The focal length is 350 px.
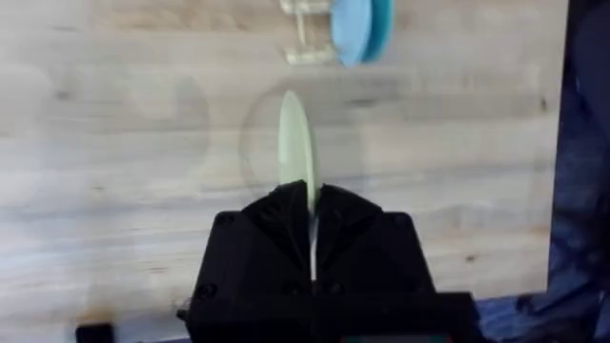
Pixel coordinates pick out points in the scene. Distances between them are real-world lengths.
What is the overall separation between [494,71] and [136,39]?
1.721 feet

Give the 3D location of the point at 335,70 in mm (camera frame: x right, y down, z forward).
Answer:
(39, -141, 506)

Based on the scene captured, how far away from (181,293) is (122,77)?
31.6 cm

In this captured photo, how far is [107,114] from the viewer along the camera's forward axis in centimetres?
46.5

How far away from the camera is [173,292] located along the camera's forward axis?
51.2 centimetres

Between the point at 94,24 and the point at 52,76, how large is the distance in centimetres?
8.7

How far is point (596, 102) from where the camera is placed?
107.0 centimetres

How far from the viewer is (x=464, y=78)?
21.26 inches

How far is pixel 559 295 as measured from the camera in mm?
1678

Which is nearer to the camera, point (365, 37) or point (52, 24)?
point (365, 37)

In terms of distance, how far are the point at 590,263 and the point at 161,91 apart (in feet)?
6.656

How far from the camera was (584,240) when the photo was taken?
5.384 ft

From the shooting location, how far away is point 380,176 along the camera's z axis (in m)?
0.540

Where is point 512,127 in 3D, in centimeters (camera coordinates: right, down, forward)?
(32.9, -6.4, 56.5)

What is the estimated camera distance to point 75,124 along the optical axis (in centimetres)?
46.1

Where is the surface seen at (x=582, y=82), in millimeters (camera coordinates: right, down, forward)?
(848, -262, 1079)

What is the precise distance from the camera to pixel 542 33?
1.808ft

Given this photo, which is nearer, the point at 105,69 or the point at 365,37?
the point at 365,37

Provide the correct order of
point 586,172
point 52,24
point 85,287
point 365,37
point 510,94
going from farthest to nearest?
point 586,172 > point 510,94 > point 85,287 > point 52,24 > point 365,37

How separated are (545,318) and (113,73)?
2063 millimetres

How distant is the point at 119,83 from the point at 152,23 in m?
0.090

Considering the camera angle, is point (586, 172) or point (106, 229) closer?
point (106, 229)

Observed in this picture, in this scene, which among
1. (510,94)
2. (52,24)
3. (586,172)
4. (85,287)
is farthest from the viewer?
(586,172)
